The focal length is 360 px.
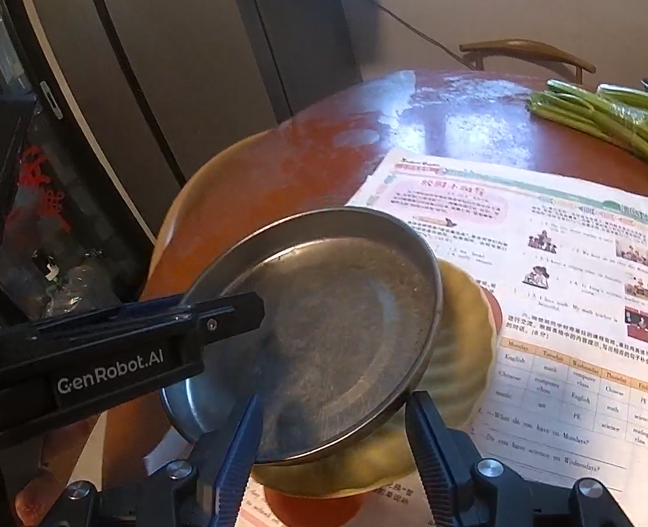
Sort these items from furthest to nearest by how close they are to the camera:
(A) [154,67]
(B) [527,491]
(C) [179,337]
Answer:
(A) [154,67] > (C) [179,337] > (B) [527,491]

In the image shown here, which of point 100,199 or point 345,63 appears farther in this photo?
point 100,199

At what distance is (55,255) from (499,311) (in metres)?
1.59

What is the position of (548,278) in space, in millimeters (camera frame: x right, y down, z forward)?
(155, 6, 211)

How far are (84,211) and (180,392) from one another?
1.63 m

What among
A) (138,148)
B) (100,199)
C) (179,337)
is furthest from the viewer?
(100,199)

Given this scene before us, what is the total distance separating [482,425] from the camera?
15.5 cm

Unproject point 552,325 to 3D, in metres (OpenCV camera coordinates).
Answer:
(0.140, 0.034, 0.183)

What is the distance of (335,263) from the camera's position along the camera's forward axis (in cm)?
18.7

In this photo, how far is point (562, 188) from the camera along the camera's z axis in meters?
0.28

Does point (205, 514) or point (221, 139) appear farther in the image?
point (221, 139)

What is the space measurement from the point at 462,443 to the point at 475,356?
2.39 inches

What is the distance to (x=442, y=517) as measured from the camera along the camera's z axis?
0.208ft

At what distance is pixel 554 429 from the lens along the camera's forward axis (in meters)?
0.14

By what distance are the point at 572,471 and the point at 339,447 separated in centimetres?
12.5

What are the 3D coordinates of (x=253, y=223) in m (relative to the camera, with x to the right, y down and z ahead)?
(-0.069, -0.040, 0.342)

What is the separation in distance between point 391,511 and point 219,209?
33.7 cm

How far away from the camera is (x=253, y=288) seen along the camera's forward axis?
0.20 meters

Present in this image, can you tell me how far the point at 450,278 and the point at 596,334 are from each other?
4.39 inches

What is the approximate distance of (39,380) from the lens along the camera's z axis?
65mm

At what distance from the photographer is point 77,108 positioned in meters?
1.11

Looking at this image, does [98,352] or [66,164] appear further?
[66,164]

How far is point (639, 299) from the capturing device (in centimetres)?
17.5
